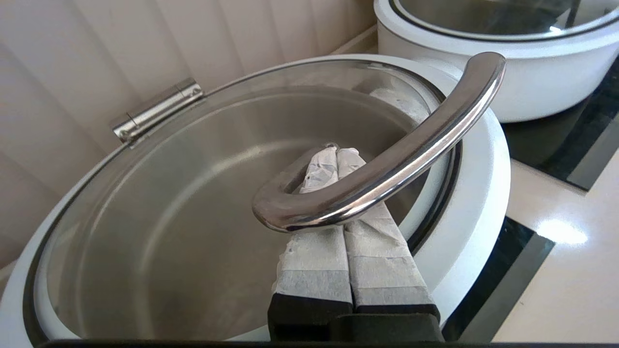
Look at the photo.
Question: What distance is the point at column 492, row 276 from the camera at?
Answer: 30.7 cm

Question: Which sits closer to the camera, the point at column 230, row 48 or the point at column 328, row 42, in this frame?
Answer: The point at column 230, row 48

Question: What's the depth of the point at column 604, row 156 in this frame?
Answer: 37.1 cm

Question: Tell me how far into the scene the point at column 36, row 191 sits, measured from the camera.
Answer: 38.1 cm

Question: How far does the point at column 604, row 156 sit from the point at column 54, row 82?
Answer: 63.2 cm

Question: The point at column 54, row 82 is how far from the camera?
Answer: 34.2 cm

